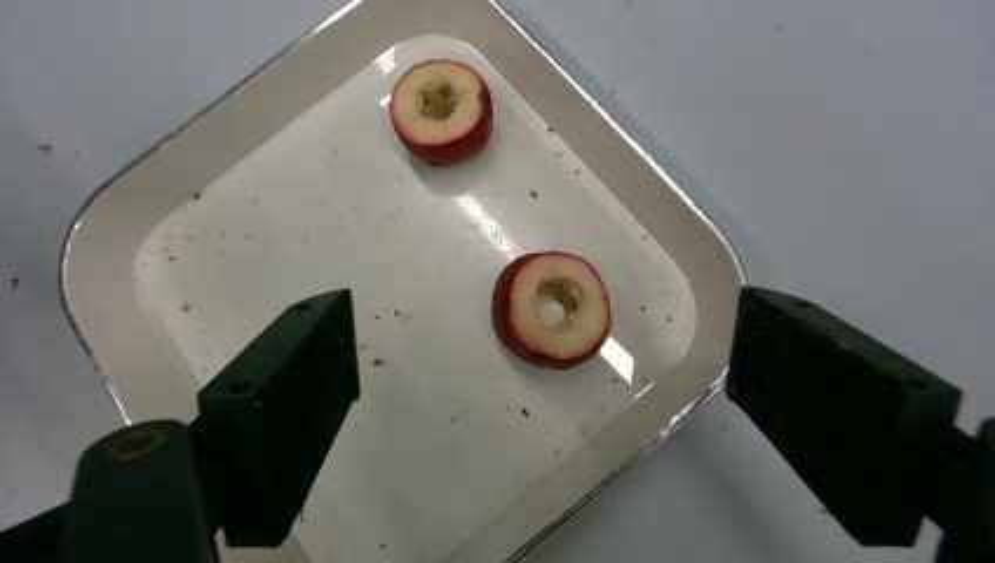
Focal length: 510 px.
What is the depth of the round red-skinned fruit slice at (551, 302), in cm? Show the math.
Physical size ≈ 2.8 cm
Edges: (551, 252), (551, 367)
Size in pixels = 367 − 252 = 115 px
Distance = focal length × physical size / size in pixels = 510 × 2.8 / 115 = 12.4 cm
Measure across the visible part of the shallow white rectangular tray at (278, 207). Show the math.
Physical size ≈ 15.0 cm
Edges: (243, 85), (562, 517)
Size in pixels = √((562 − 243)² + (517 − 85)²) = 537 px
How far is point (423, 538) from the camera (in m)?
0.14
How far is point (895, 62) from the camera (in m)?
0.15
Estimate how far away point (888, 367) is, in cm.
6.5
